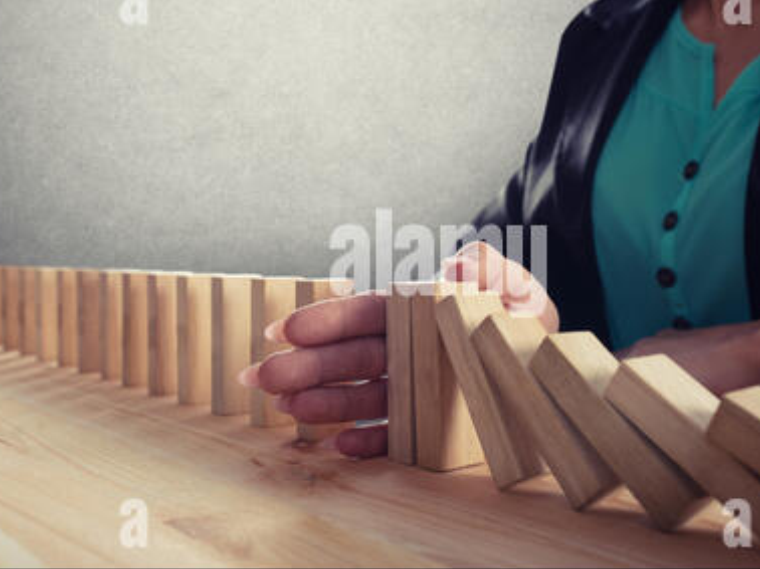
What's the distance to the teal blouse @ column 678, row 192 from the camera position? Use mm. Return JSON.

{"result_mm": 980}

